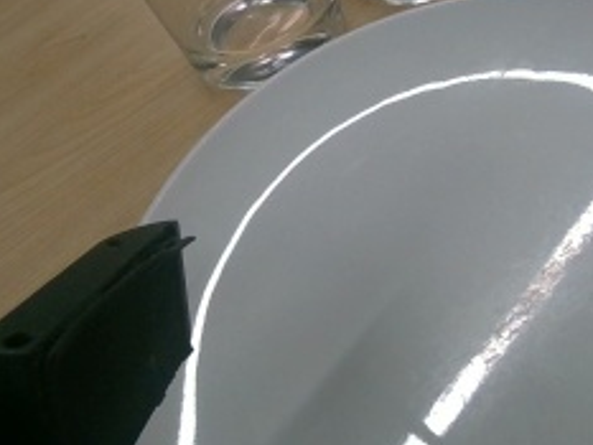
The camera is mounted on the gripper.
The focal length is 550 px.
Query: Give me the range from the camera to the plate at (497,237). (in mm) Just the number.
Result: 144
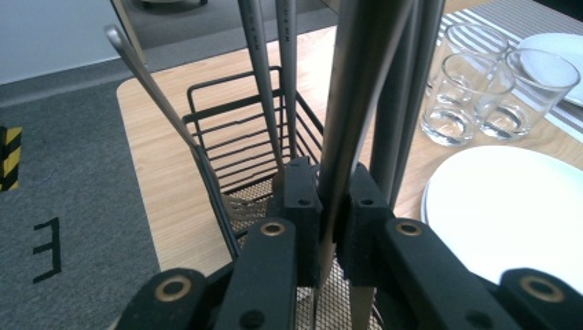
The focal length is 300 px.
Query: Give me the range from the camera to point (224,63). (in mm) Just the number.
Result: 453
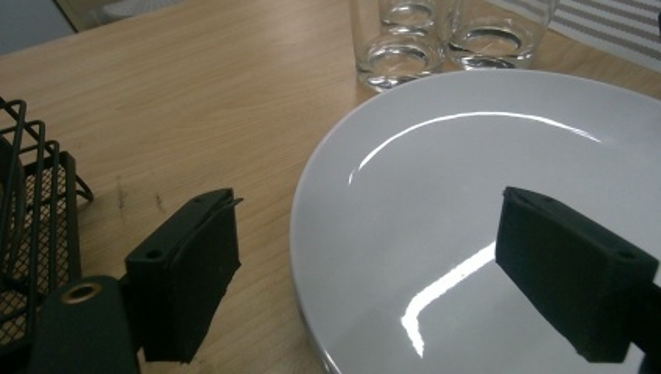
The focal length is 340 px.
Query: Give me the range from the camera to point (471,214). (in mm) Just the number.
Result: 167
